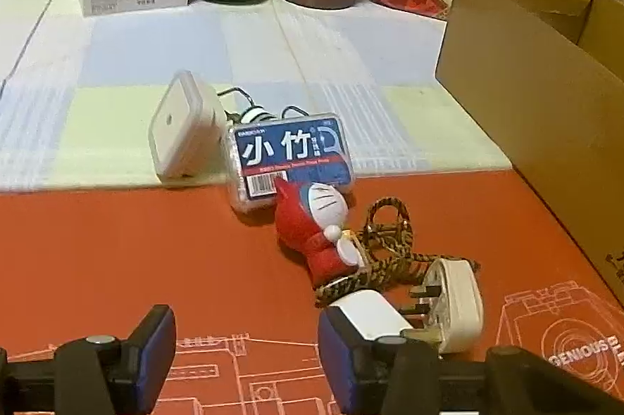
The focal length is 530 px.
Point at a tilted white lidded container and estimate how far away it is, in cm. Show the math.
Location: (182, 125)
Endpoints: (180, 183), (198, 77)
Size in pixels = sqrt((198 - 180)^2 + (183 - 77)^2) = 108 px
Real size ≈ 7.6 cm
Depth = focal length * real size / size in pixels = 530 * 7.6 / 108 = 37.3 cm
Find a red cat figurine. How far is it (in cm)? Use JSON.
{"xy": [320, 234], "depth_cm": 30.0}
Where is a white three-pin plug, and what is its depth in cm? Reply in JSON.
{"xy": [457, 304], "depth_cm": 25.5}
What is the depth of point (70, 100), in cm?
44.6
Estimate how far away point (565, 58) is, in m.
0.34
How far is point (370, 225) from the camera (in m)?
0.32
